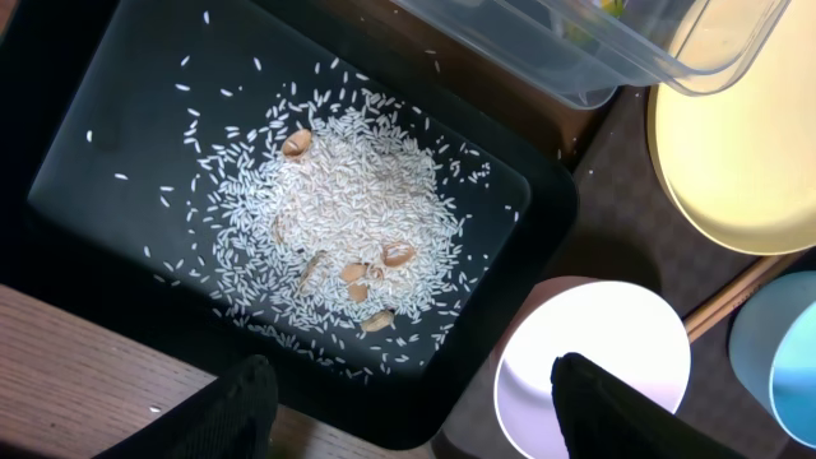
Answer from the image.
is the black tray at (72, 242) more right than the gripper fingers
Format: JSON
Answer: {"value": false}
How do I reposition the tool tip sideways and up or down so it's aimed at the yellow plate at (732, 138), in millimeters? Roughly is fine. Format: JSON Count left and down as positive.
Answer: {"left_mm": -208, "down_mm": -9}
